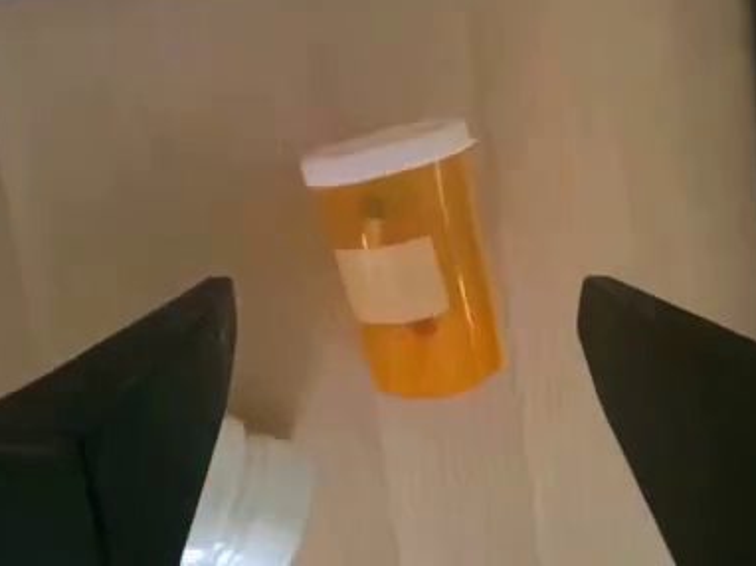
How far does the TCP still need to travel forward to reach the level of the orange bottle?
2.3 inches

